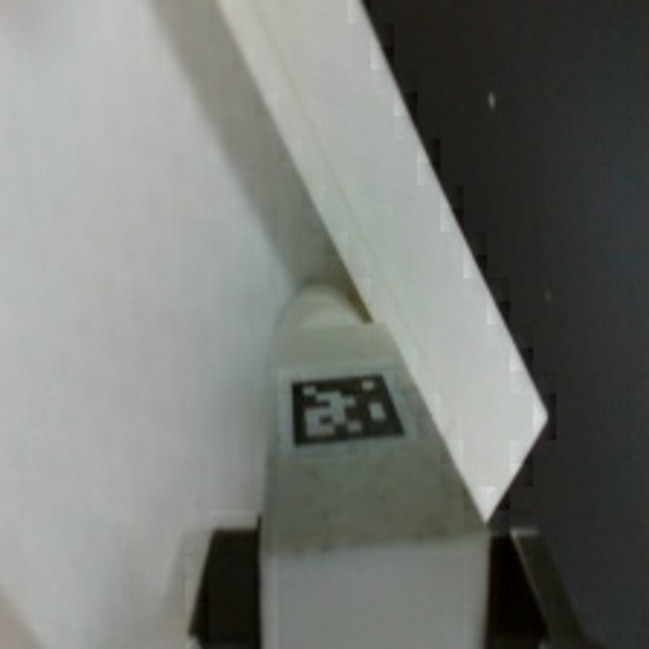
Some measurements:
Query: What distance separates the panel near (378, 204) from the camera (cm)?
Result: 12.2 cm
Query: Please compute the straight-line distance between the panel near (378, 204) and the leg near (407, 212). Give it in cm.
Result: 0.8 cm
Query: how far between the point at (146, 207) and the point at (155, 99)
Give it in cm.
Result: 1.8 cm
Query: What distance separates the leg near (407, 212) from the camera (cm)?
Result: 12.3 cm
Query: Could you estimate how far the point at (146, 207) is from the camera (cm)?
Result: 14.2 cm
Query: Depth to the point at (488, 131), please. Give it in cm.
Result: 15.2 cm
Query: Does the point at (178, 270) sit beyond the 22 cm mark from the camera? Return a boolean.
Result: false
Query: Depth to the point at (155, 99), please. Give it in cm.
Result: 13.9 cm
